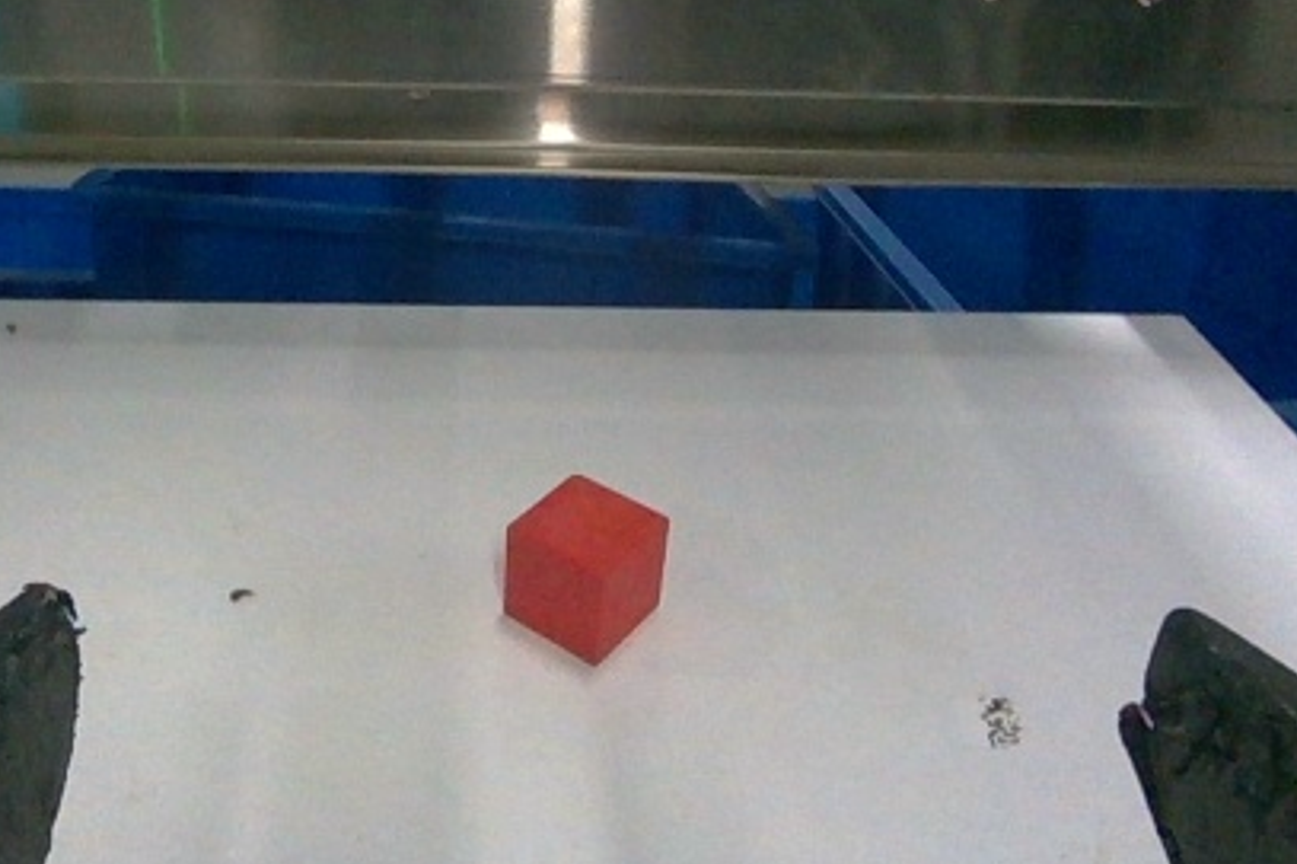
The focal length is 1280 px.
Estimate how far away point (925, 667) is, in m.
0.371
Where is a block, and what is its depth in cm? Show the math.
Pixel: (584, 565)
Edges: (507, 529), (658, 605)
Size in pixels = √((658 − 507)² + (605 − 529)²) = 169 px
Physical size ≈ 5.2 cm
Distance = focal length × physical size ÷ size in pixels = 1280 × 5.2 ÷ 169 = 39.4 cm
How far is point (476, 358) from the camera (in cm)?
51.2
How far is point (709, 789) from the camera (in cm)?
33.3
